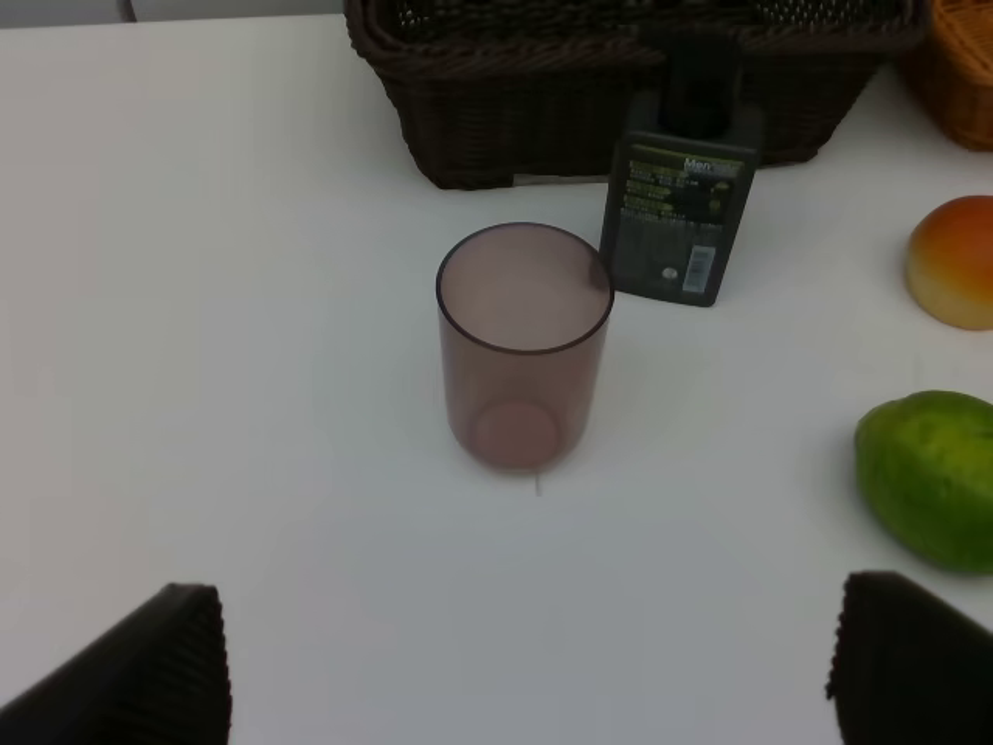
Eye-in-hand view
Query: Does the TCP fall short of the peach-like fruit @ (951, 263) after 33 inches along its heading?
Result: no
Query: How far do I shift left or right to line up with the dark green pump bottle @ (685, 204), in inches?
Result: 3.2 inches to the right
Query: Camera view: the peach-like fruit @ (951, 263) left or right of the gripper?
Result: right
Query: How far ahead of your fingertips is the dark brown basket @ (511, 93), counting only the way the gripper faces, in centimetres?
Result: 38.3 centimetres
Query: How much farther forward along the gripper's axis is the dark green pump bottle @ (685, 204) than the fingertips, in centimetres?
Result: 32.6 centimetres
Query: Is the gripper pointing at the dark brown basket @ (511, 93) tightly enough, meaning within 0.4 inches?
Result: no
